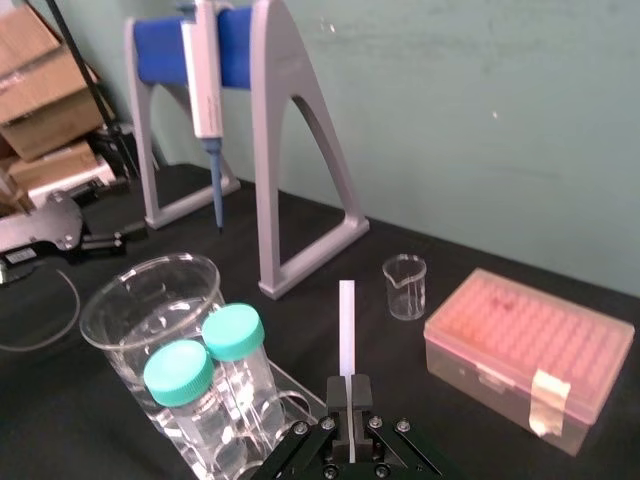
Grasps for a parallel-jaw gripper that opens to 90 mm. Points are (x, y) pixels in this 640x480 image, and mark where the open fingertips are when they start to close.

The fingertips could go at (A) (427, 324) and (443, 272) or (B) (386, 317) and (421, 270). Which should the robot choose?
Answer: B

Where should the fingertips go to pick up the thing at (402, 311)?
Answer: [[373, 293], [438, 291]]

